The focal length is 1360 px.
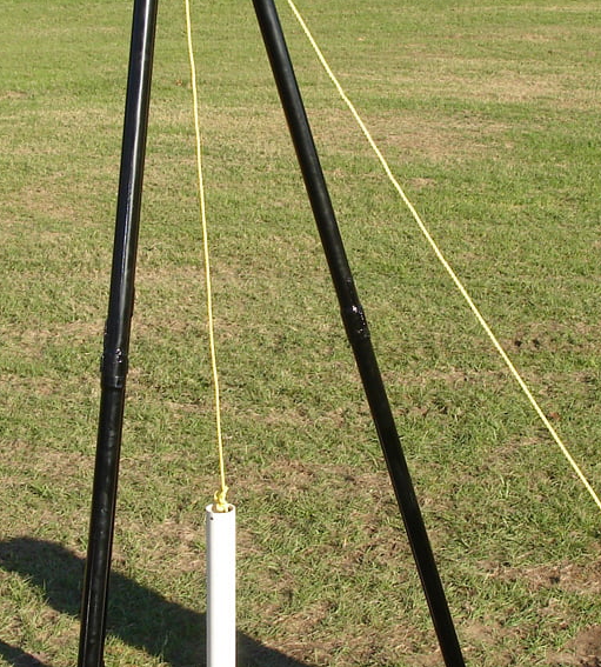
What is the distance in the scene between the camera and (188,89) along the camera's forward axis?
12619mm

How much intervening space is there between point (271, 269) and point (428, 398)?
6.91 feet

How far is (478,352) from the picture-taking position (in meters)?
7.17

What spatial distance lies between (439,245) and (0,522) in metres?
3.96

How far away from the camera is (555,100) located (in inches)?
488

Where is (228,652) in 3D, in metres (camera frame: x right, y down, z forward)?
(-0.20, 0.88, 3.75)

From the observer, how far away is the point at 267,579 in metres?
5.16

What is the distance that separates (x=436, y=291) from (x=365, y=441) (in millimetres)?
2000

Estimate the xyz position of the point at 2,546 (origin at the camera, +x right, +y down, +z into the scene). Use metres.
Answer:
(-1.18, 0.85, 5.45)

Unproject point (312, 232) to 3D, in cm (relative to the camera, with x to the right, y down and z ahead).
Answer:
(8, -68, 911)

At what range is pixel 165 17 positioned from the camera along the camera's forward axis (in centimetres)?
1666

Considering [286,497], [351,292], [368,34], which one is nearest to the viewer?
[351,292]

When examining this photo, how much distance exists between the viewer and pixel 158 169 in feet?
34.7

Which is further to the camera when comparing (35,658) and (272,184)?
(272,184)

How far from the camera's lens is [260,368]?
7.02m

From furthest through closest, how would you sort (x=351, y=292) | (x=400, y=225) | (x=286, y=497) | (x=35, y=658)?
(x=400, y=225)
(x=286, y=497)
(x=35, y=658)
(x=351, y=292)

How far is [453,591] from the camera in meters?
5.02

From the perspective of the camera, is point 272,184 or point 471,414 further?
point 272,184

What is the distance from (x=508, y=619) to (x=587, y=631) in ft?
0.93

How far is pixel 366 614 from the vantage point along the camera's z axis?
16.1 feet

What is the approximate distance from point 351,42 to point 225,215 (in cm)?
623

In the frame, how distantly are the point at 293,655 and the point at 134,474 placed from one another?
5.04ft
